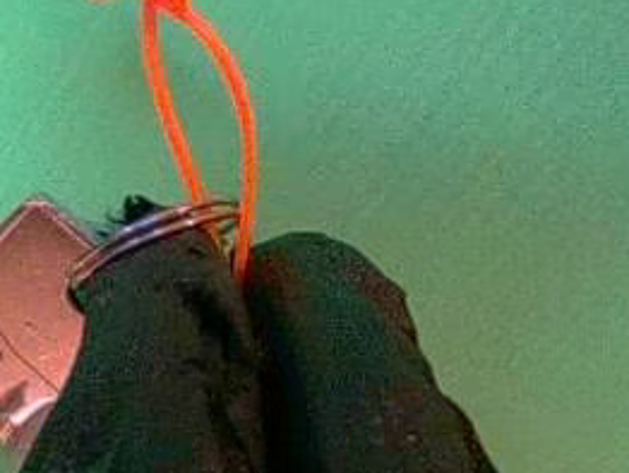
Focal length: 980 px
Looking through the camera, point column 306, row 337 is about 8 centimetres away.
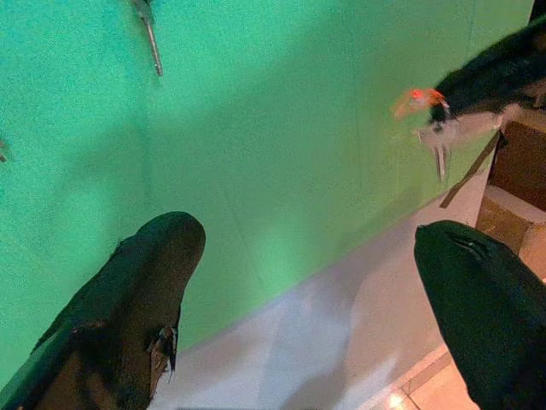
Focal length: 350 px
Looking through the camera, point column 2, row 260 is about 19 centimetres away.
